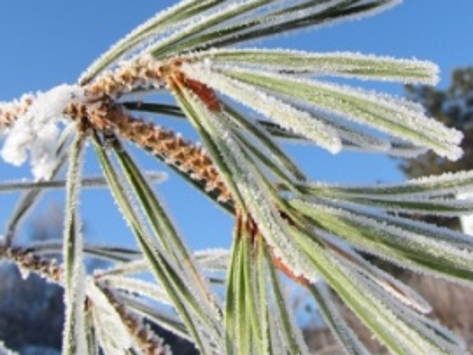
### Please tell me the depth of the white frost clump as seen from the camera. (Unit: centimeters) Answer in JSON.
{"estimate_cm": 16.6}

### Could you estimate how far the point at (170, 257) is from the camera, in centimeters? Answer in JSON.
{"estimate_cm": 16.5}

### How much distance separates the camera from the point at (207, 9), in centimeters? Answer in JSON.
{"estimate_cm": 16.7}

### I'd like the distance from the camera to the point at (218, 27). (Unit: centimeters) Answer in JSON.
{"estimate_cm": 16.6}

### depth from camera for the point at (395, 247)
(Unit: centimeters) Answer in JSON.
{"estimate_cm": 16.3}

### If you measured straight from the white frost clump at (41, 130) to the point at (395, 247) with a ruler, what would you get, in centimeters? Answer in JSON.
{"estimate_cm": 5.6}

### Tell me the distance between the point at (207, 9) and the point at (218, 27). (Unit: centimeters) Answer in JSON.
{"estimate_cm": 0.3}

